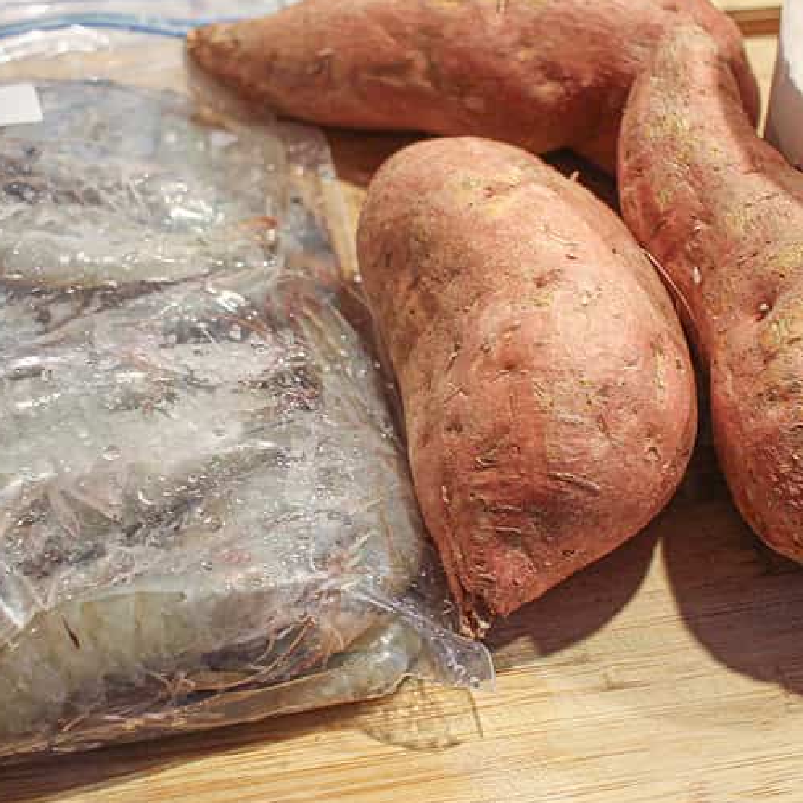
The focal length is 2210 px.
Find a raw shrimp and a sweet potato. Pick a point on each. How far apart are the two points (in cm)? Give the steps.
Raw shrimp: pixel (70, 675), depth ~ 51.1 cm
Sweet potato: pixel (473, 42), depth ~ 61.8 cm
Difference in the image plane ~ 18.6 cm
Depth difference = 61.8 - 51.1 = 10.7 cm
Total distance = sqrt(difference in the image plane**2 + depth difference**2) = sqrt(18.6**2 + 10.7**2) = 21.5 cm
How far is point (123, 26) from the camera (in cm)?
67.1
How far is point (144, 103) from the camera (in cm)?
63.7
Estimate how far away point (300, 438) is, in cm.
55.0
